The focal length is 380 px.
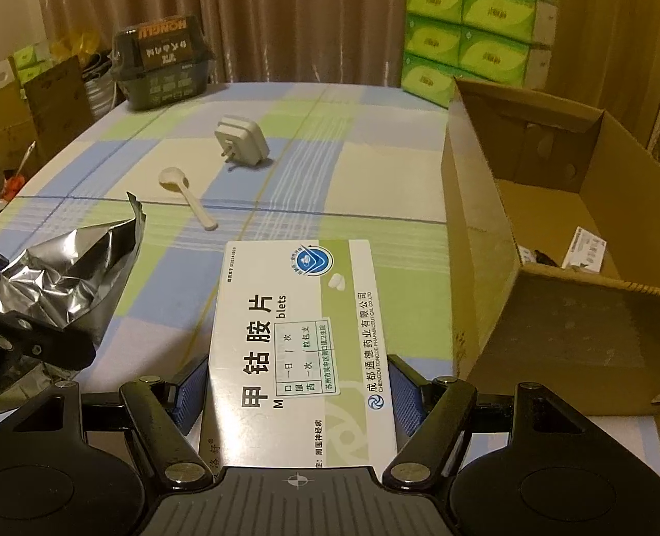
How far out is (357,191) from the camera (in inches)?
17.04

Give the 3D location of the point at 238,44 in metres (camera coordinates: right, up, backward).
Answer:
(-0.360, 0.925, -1.366)

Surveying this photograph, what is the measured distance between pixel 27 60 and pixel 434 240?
1570 mm

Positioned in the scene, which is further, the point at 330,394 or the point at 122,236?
the point at 122,236

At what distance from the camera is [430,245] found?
36.7 centimetres

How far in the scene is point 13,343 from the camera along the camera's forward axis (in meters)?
0.12

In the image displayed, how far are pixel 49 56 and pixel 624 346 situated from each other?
172.0cm

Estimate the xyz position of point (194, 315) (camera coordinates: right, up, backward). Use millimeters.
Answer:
(-109, -39, -298)

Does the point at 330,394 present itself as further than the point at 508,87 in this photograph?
No

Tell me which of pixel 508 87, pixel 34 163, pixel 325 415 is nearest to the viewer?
pixel 325 415

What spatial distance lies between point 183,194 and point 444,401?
41.3cm

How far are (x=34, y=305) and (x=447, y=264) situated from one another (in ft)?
1.06

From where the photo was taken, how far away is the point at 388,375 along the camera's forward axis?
5.14 inches

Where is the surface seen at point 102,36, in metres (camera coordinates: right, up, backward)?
(-1.019, 1.076, -1.309)

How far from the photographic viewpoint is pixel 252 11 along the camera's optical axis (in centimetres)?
128.3

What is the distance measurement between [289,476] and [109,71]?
1.73 meters

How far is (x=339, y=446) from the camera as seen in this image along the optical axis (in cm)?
11.5

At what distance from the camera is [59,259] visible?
0.518 feet

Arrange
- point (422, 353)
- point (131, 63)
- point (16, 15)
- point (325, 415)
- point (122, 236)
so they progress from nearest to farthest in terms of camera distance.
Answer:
point (325, 415) < point (122, 236) < point (422, 353) < point (131, 63) < point (16, 15)

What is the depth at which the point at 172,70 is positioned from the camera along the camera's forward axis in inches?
24.00

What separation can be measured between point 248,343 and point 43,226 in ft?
1.39

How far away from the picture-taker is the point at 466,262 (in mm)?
266

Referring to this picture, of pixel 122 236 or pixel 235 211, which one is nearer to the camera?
pixel 122 236
